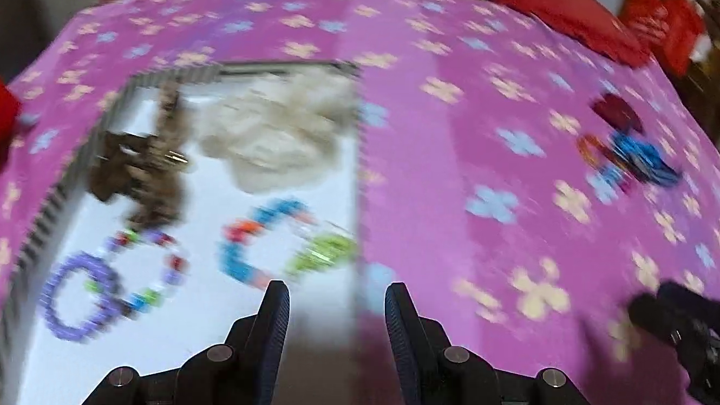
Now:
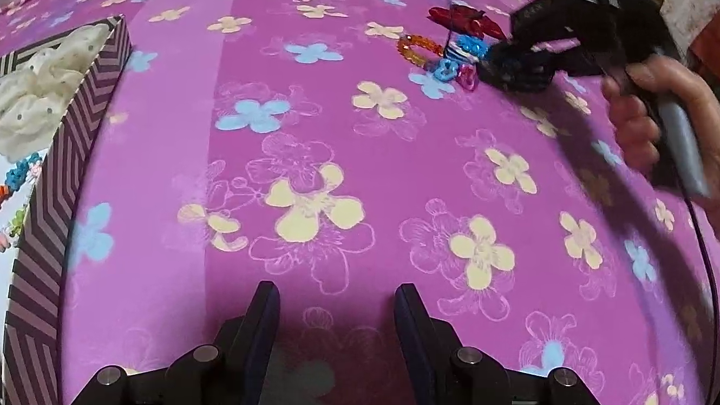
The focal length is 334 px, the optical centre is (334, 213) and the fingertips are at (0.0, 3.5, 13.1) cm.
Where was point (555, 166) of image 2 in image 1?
[673, 271]
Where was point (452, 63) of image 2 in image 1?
[616, 166]
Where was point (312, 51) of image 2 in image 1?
[520, 141]
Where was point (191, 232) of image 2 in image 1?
[465, 303]
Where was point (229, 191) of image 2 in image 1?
[486, 272]
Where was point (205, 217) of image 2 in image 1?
[473, 292]
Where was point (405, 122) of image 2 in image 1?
[589, 225]
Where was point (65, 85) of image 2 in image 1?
[322, 132]
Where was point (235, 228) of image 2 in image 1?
[496, 304]
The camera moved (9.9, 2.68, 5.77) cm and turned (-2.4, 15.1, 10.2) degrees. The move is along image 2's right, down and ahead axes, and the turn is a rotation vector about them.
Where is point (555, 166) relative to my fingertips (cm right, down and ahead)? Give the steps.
In image 1: (673, 271)
Lens distortion: too large to triangulate
Depth ≈ 20.6 cm
Right of the camera ≈ 16.3 cm
Down from the camera ≈ -3.5 cm
From the fingertips = (right, down, depth) - fingertips = (16.3, -3.5, 20.6) - (0.0, 3.5, 13.1) = (16.3, -7.0, 7.5) cm
Between the fingers? no
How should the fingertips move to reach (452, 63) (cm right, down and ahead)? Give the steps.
In image 1: (616, 166)
Lens distortion: too large to triangulate
Depth ≈ 25.0 cm
Right of the camera ≈ 10.0 cm
Down from the camera ≈ -12.7 cm
From the fingertips = (right, down, depth) - fingertips = (10.0, -12.7, 25.0) - (0.0, 3.5, 13.1) = (10.0, -16.2, 11.9) cm
Between the fingers? no
